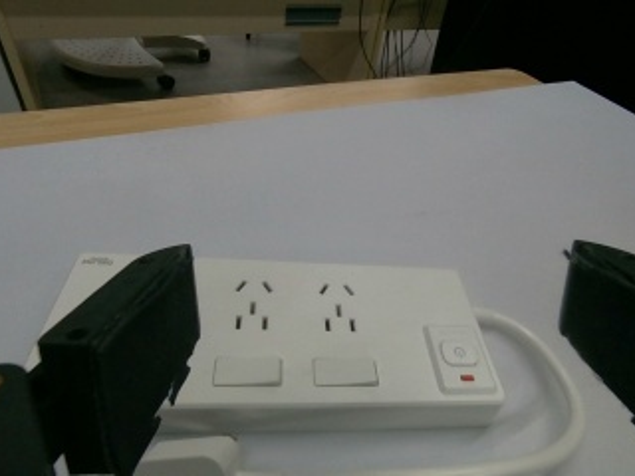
1. How far away from the viewer does the surface at (122, 199) sit?
around 30.5 cm
2. Camera distance of the strip located at (310, 342)?
around 20.9 cm
3. More than 70 cm between the camera and the surface at (419, 40)? Reply YES or NO.
YES
4. Checking: how far is the surface at (274, 64) from my camera right now?
around 201.3 cm
5. Of the surface at (163, 50) and the surface at (268, 334), which lies nearer to the camera?
the surface at (268, 334)
